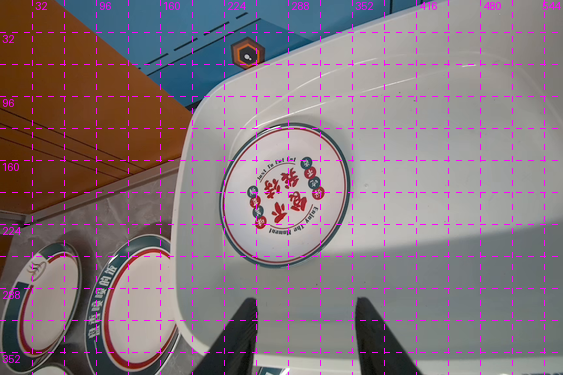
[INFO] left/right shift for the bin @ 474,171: 20.4 centimeters right.
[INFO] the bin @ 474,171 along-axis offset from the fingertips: 17.6 centimeters.
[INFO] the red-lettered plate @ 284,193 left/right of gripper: Left.
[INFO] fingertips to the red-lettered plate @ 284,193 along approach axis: 21.8 centimeters.
